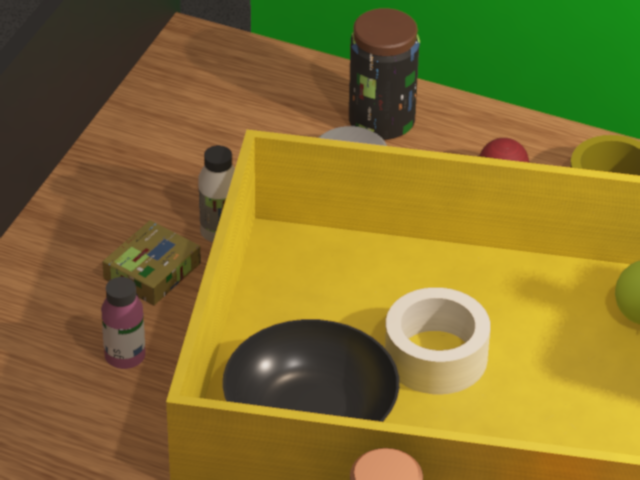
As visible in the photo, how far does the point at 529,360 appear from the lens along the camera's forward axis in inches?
94.22

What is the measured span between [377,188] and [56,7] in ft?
1.291

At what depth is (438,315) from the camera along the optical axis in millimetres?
2407

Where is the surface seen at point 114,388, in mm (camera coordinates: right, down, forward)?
(-208, 150, 2362)

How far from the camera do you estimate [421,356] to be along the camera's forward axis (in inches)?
91.68

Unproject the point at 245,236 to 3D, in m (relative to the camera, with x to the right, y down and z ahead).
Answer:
(-0.079, -0.004, 2.490)

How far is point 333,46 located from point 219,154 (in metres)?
0.676

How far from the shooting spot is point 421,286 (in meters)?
2.471

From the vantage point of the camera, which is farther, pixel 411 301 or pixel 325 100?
pixel 325 100

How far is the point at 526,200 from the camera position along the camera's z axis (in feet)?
8.079

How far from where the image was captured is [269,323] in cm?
242.8

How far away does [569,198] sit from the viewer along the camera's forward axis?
245.1 centimetres

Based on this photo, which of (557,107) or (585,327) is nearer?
(585,327)

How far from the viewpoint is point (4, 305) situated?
2447 mm

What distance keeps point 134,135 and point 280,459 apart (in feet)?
1.875

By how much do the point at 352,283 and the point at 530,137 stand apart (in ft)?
1.046

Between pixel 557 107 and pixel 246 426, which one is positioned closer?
pixel 246 426

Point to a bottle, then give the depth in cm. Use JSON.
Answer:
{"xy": [214, 188], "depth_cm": 246.9}
